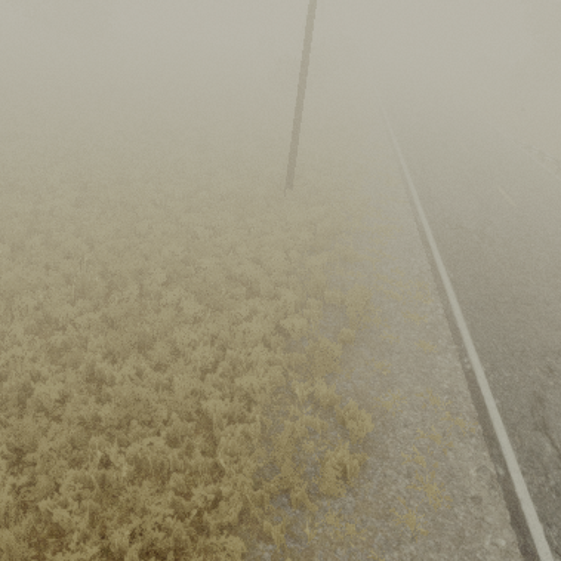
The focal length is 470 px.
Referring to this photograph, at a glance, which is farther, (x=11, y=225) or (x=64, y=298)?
(x=11, y=225)

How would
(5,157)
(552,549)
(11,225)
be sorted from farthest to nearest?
(5,157) > (11,225) > (552,549)

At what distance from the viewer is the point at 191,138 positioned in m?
20.6

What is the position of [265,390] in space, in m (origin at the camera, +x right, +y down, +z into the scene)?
(-0.33, 2.00, 9.20)

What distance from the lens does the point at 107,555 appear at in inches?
251

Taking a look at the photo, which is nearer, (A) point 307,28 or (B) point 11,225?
(B) point 11,225

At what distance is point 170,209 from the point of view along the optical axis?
15.5 m

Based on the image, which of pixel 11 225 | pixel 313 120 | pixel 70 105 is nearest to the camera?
pixel 11 225

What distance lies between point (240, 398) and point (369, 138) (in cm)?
2104

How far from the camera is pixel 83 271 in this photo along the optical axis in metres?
11.1

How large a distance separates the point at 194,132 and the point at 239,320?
46.2 feet

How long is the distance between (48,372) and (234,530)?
4.17 m

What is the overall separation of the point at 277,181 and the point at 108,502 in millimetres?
13729

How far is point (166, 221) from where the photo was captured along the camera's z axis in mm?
14108

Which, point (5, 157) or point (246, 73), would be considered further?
point (246, 73)

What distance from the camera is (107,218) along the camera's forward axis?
13953 mm

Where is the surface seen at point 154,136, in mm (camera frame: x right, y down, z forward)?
(-5901, -6735, 21005)

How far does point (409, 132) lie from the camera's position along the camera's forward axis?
2774 cm

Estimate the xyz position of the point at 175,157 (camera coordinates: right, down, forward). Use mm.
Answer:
(-4556, -5326, 19540)

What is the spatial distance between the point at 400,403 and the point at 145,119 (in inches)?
783
